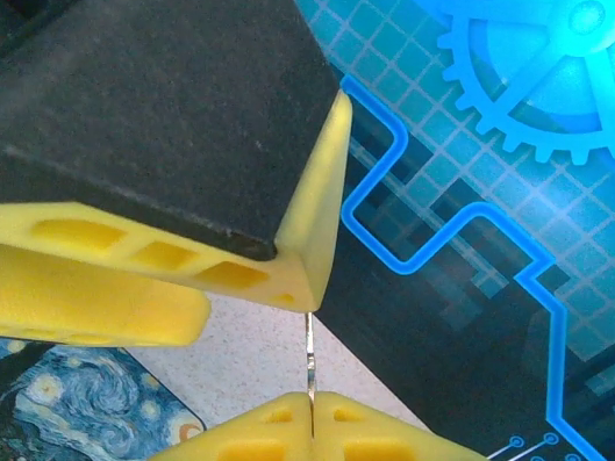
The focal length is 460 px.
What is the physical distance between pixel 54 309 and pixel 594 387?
62.6cm

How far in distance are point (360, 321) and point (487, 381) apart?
0.615 feet

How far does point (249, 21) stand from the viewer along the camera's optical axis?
65mm

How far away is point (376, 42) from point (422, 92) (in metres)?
0.08

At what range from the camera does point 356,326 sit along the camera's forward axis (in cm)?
66.1

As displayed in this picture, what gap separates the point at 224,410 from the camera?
18.79 inches

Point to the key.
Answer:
[310, 360]

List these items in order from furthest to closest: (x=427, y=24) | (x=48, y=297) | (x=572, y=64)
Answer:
(x=427, y=24) → (x=572, y=64) → (x=48, y=297)

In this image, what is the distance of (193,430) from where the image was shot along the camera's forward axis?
360 millimetres

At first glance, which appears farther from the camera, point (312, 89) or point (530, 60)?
point (530, 60)

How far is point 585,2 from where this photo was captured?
18.10 inches

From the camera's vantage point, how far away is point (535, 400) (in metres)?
0.58

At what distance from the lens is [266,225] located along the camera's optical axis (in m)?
0.06

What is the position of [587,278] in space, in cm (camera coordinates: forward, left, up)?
(52.2, -32.4, -5.5)

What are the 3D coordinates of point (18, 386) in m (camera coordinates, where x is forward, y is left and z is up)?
(0.308, 0.201, -0.108)

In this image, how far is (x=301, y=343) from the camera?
2.040 ft

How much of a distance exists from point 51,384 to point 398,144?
1.476 ft

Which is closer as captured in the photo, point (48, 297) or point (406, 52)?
point (48, 297)
